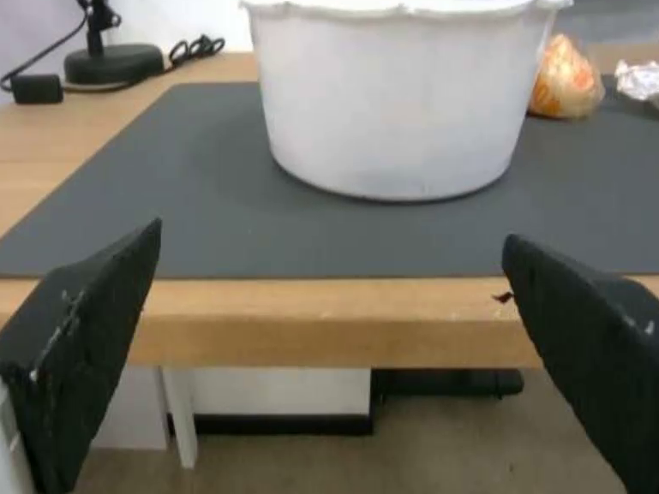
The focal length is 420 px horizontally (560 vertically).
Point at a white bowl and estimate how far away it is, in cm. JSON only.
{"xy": [398, 87], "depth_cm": 22.3}
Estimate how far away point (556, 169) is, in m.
0.305
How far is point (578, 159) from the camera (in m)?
0.317
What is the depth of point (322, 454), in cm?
107.2
